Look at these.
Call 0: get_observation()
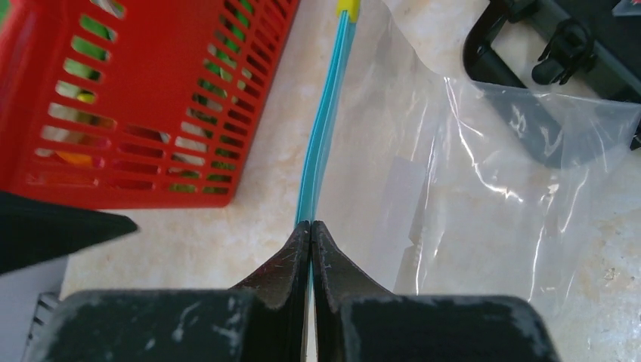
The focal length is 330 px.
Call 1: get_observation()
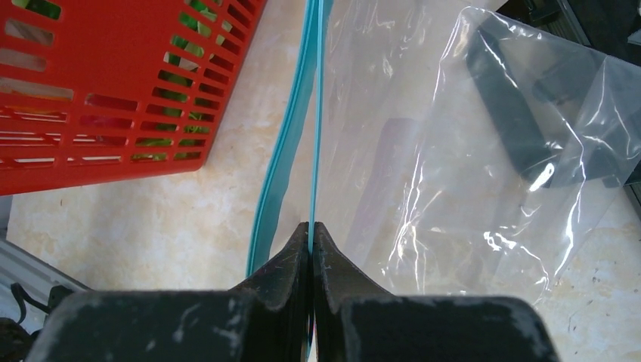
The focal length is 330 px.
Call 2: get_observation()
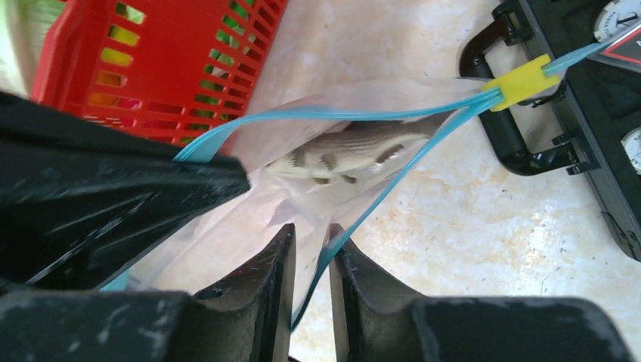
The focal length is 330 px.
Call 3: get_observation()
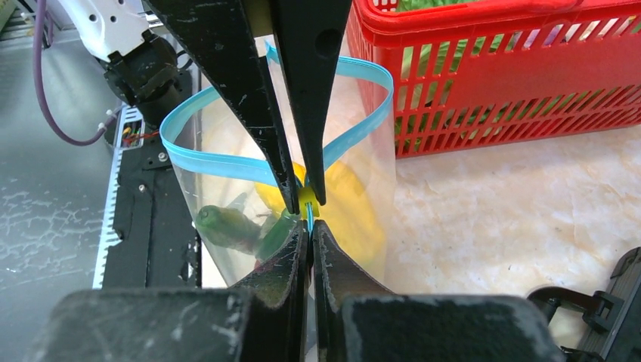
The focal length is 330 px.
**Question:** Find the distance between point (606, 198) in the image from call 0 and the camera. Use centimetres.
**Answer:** 22.9 cm

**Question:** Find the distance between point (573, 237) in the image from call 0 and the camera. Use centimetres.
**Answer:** 23.4 cm

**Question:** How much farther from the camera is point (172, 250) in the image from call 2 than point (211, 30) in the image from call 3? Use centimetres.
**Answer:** 38.9 cm

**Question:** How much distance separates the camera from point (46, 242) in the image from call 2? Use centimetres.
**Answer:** 10.6 cm

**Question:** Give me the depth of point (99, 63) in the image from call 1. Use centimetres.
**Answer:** 21.6 cm

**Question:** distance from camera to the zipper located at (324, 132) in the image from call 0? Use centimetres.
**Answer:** 14.6 cm

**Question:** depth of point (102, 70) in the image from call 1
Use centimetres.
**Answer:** 21.9 cm

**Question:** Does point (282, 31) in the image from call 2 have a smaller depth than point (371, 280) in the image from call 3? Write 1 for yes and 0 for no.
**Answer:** 0

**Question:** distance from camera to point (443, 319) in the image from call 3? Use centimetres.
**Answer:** 3.2 cm

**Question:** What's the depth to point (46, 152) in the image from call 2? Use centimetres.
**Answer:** 9.0 cm

